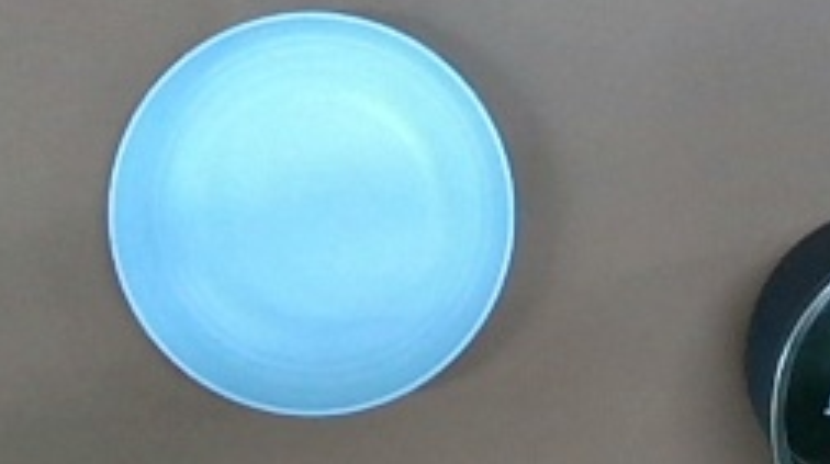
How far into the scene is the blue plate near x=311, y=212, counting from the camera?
Roughly 65.3 centimetres from the viewpoint.
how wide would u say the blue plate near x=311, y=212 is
20.1 centimetres
